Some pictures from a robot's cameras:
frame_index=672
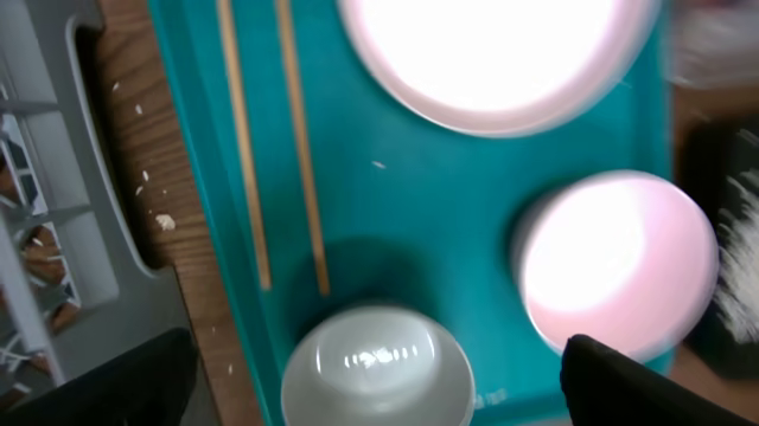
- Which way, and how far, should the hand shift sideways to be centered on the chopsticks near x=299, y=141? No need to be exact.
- I'd say 5 centimeters to the left.
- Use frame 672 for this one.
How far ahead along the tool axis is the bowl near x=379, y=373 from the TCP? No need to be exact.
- That'd be 13 centimeters.
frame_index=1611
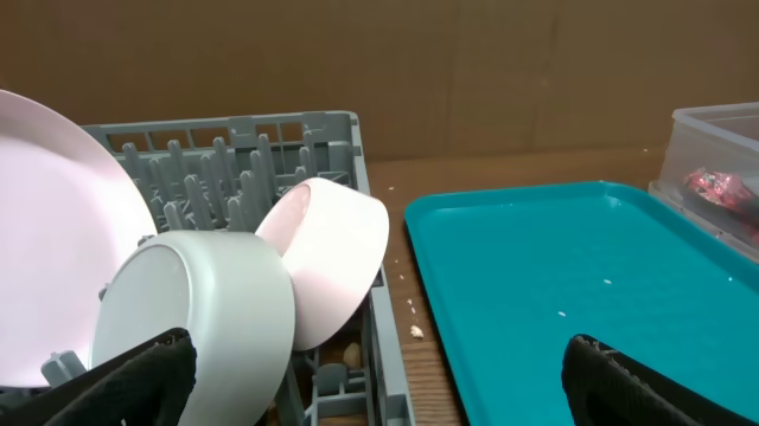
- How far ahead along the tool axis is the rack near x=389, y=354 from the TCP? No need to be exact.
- 5 centimeters ahead.
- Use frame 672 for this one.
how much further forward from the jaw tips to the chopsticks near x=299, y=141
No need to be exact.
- Roughly 17 centimeters ahead of the tips.
